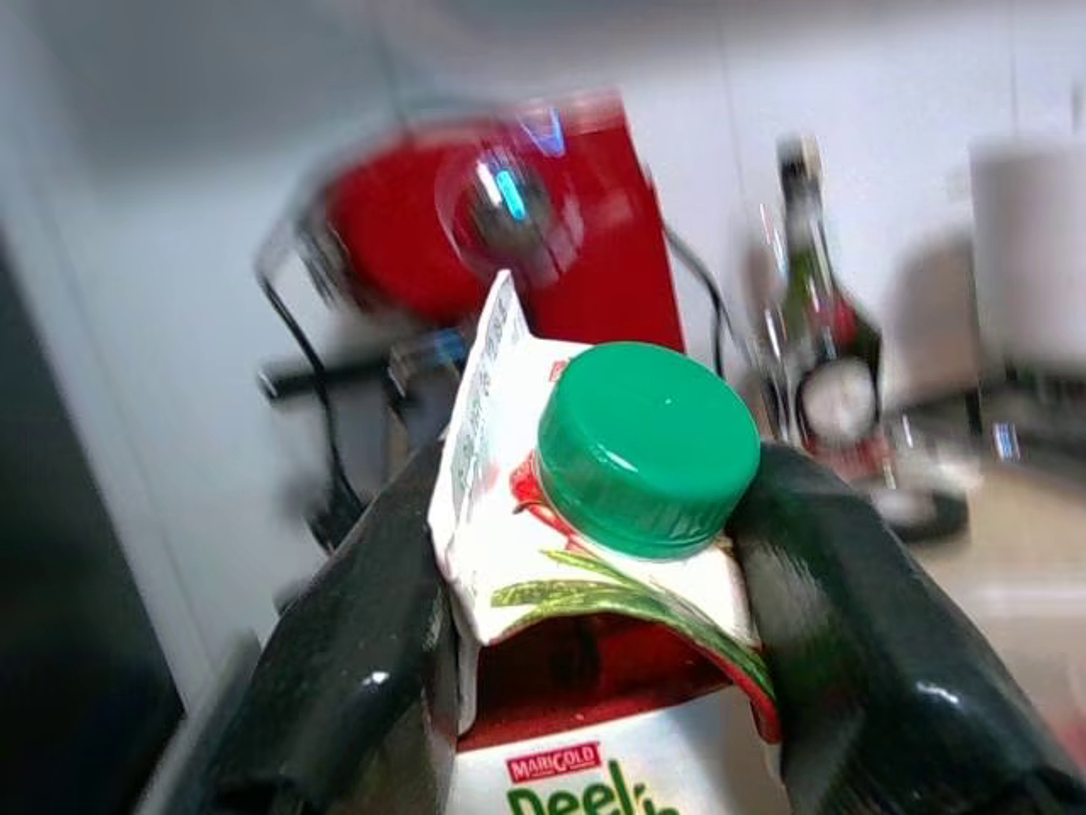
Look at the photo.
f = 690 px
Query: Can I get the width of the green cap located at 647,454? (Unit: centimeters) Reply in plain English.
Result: roughly 2.5 centimetres
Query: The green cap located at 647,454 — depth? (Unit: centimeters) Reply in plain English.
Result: Somewhere near 7.6 centimetres.
